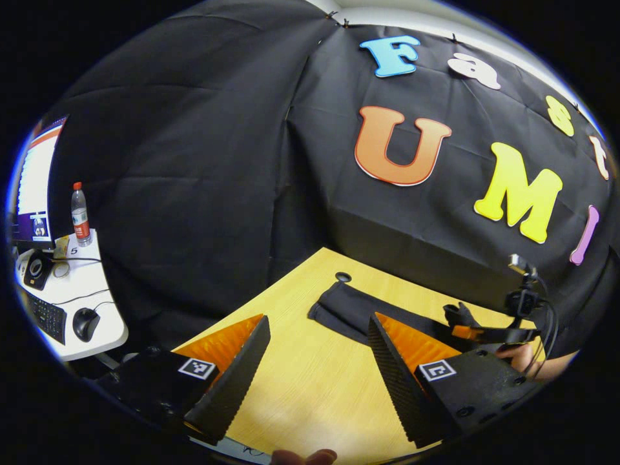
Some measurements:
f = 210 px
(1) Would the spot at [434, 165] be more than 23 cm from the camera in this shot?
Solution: Yes
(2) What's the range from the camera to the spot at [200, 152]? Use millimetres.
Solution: Around 558 mm.
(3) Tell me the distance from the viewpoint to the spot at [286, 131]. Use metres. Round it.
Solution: It's 0.73 m away.
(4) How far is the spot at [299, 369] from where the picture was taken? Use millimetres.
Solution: Around 284 mm.
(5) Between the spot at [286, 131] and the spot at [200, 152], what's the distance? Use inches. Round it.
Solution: I get 14 in.
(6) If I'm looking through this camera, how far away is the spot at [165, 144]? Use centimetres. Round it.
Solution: The depth is 47 cm.
